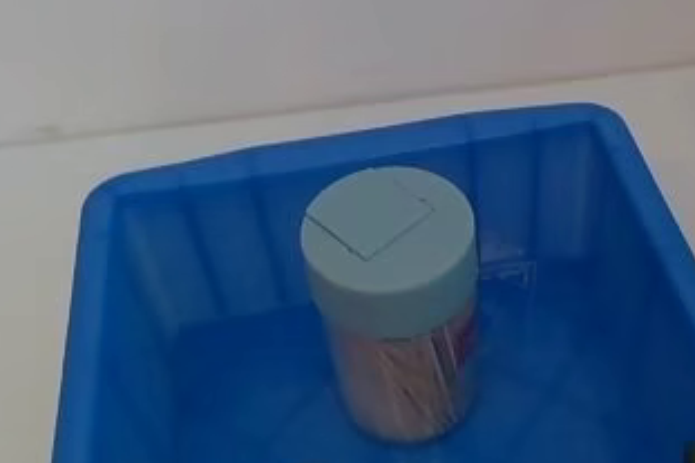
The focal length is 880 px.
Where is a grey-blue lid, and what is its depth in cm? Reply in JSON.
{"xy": [387, 231], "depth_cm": 24.5}
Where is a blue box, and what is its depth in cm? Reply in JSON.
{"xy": [200, 392], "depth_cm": 30.3}
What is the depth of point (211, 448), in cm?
28.9
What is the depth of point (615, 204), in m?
0.293
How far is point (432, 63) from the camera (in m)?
0.415
